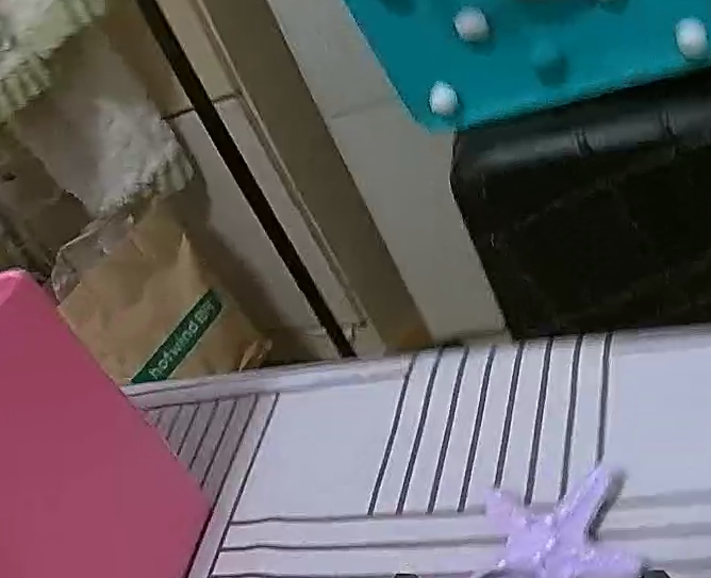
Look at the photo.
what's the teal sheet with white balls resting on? It appears to be resting on top of the black padded-looking object.
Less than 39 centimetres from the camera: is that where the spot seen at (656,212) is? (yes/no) No
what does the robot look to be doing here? It seems to be working with the small star-shaped item on the tabletop, though the exact task isn't clear.
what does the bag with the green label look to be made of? It looks like brown paper.
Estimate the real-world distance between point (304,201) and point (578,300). Roughly 57.9 centimetres in a straight line.
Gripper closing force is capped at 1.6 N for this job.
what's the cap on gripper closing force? The closing force is capped at 1.6 N.
